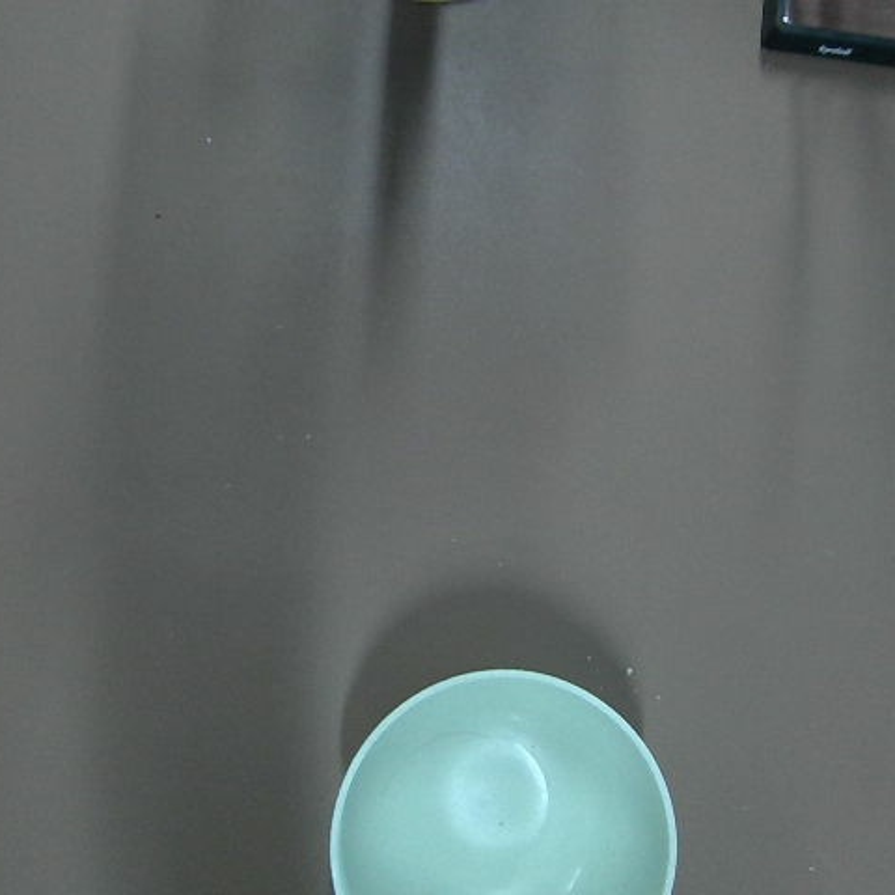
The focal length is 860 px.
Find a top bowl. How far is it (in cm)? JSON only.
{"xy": [502, 784], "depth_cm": 38.8}
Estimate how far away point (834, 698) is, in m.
0.40
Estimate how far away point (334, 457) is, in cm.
39.9
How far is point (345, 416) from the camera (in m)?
0.40
